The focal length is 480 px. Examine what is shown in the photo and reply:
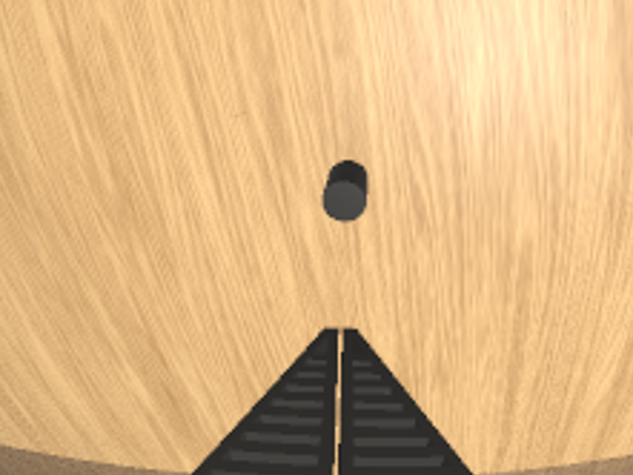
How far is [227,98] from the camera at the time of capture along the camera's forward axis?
20.1 centimetres

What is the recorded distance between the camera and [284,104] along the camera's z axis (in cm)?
20.0

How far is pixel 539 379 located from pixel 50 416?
1.272ft

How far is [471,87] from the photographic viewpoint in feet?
0.604

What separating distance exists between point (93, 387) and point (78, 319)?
0.070m

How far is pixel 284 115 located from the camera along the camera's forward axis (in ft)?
0.663

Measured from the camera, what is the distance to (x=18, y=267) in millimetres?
271

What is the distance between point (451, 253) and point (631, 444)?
23.2cm

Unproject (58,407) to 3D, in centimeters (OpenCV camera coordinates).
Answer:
(-21.7, 13.9, 34.6)

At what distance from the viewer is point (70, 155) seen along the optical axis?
8.86 inches

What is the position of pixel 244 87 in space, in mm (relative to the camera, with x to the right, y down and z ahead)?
(-31, -64, 198)

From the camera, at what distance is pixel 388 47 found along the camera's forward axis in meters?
0.181

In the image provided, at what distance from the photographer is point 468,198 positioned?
0.687ft

